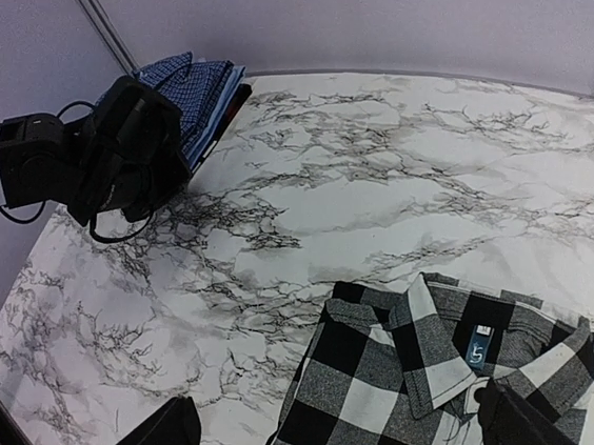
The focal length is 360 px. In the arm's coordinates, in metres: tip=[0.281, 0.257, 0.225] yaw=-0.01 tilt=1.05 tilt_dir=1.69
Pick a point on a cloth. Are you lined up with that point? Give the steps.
Cloth: pixel (380, 407)
Spot straight below the gripper: (386, 435)
Offset right in the picture: about -0.004 m
Offset up in the picture: about 0.022 m
Picture right, in the arm's axes = (cos(yaw), sin(yaw)) = (cos(-0.01), sin(-0.01)) = (1.000, -0.010)
Picture up, in the arm's axes = (-sin(yaw), cos(yaw)) = (0.010, 1.000)
Move = offset right * picture right + offset up * picture up = -0.004 * (1.000, -0.010) + 0.022 * (0.010, 1.000) = (-0.004, 0.022) m
Goal = tip + move = (0.281, 0.257) + (-0.004, 0.022) = (0.277, 0.279) m
Length of the move = sqrt((-0.004)^2 + 0.022^2) = 0.022 m
Lined up (within 0.02 m)? 0.022 >= 0.02, so no
